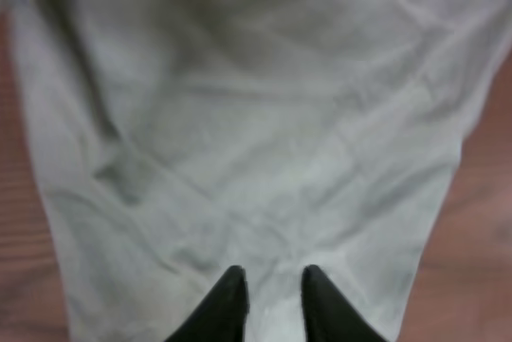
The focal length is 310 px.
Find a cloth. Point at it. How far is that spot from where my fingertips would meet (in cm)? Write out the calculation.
Where the fingertips would meet: pixel (271, 281), depth ≈ 9.5 cm
Cloth: pixel (249, 124), depth ≈ 19.6 cm
Forward = object depth - fingertip depth = 19.6 - 9.5 = 10.1 cm
Right of the fingertips ≈ -1.5 cm
Down from the fingertips ≈ -6.3 cm
Straight-line distance = sqrt(forward^2 + right^2 + down^2) = sqrt(10.1^2 + (-1.5)^2 + (-6.3)^2) = 12.0 cm
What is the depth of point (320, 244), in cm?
23.3
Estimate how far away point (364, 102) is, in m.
0.204
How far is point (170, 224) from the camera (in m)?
0.206
